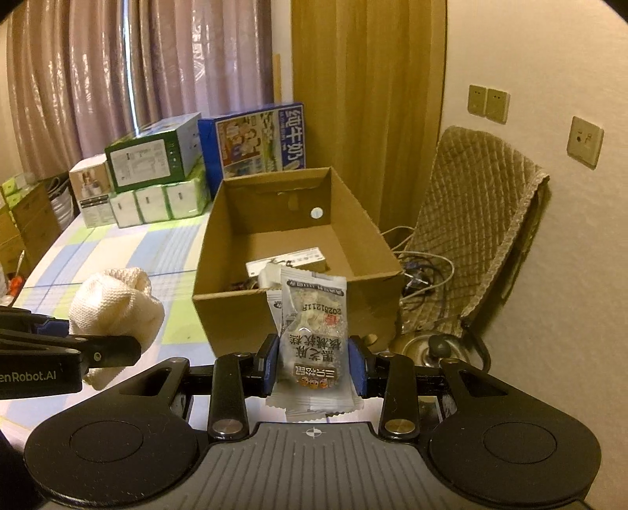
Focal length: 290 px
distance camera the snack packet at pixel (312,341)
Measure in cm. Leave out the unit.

13.6

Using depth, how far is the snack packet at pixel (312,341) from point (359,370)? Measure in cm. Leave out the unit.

3.5

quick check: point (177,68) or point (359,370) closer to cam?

point (359,370)

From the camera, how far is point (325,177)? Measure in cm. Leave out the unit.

54.6

